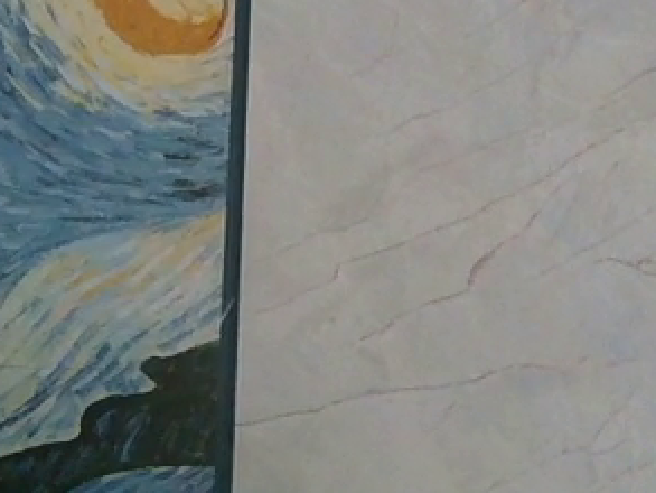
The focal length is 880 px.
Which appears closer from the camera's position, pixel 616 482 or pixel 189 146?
pixel 189 146

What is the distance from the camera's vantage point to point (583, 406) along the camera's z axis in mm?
222

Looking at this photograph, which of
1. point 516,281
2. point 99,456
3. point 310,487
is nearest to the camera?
point 99,456

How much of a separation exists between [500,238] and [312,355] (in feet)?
0.187

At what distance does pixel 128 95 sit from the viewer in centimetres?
11.1

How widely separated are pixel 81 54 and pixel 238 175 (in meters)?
0.085

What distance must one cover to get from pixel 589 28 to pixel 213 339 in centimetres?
16.7

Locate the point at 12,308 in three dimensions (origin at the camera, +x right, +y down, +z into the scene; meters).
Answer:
(-0.037, 0.007, 0.103)

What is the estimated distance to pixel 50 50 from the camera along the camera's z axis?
0.109 metres

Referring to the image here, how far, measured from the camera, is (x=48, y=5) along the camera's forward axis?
0.109 m

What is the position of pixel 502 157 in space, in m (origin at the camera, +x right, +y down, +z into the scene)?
(0.044, -0.022, 0.221)

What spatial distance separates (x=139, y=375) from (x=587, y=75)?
16.9cm

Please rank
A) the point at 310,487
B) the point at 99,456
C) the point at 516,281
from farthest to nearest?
the point at 516,281
the point at 310,487
the point at 99,456

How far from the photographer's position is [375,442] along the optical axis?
20.0cm

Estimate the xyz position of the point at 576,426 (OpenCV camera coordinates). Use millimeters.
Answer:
(61, 44, 220)

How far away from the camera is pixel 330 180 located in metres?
0.203

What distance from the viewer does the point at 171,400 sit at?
0.109m

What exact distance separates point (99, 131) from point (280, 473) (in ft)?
0.342

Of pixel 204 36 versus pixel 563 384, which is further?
pixel 563 384

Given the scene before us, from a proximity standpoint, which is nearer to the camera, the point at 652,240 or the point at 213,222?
the point at 213,222

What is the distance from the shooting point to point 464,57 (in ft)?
0.723

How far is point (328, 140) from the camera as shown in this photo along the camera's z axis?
0.203 metres
